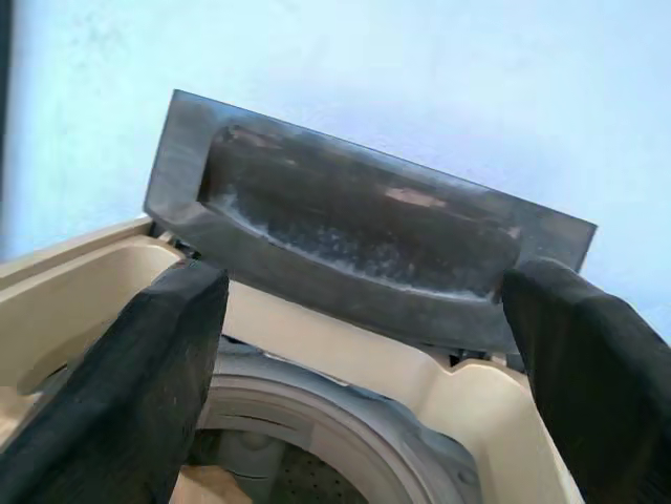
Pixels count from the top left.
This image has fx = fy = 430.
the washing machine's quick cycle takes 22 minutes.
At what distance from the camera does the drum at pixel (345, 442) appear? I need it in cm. ~49.7 cm
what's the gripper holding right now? nothing that i can see
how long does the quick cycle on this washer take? the quick cycle takes 22 minutes.
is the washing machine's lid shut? no, it's open
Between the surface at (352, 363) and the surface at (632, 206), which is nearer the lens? the surface at (352, 363)
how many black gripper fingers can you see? two
